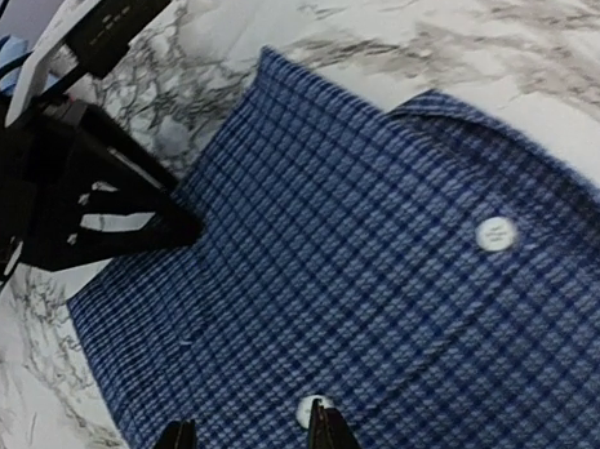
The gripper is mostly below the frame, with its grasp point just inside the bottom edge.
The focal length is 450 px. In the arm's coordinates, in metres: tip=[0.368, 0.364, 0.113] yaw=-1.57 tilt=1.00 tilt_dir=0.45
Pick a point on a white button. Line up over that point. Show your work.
White button: at (497, 234)
Spot straight below the gripper: (346, 419)
Gap right in the picture ≈ 0.063 m
Gap up in the picture ≈ 0.059 m
Picture right, in the arm's axes = (cos(yaw), sin(yaw)) = (cos(-1.57), sin(-1.57)) = (0.001, -1.000)
Picture up, in the arm's axes = (-sin(yaw), cos(yaw)) = (1.000, 0.001)
Move = gap right × picture right + gap up × picture up = 0.063 × (0.001, -1.000) + 0.059 × (1.000, 0.001) = (0.059, -0.063) m
Goal = tip + move = (0.368, 0.364) + (0.059, -0.063) = (0.427, 0.301) m
Length of the move = √(0.059² + (-0.063)²) = 0.086 m
Lined up to begin with (within 0.02 m)? 0.086 ≥ 0.02, so no
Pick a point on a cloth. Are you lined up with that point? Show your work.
Cloth: at (492, 378)
Spot straight below the gripper: (346, 419)
Gap right in the picture ≈ 0.053 m
Gap up in the picture ≈ 0.009 m
Picture right, in the arm's axes = (cos(yaw), sin(yaw)) = (cos(-1.57), sin(-1.57)) = (0.001, -1.000)
Picture up, in the arm's axes = (-sin(yaw), cos(yaw)) = (1.000, 0.001)
Move = gap right × picture right + gap up × picture up = 0.053 × (0.001, -1.000) + 0.009 × (1.000, 0.001) = (0.009, -0.053) m
Goal = tip + move = (0.368, 0.364) + (0.009, -0.053) = (0.377, 0.311) m
Length of the move = √(0.009² + (-0.053)²) = 0.054 m
Lined up (within 0.02 m)? 0.054 ≥ 0.02, so no
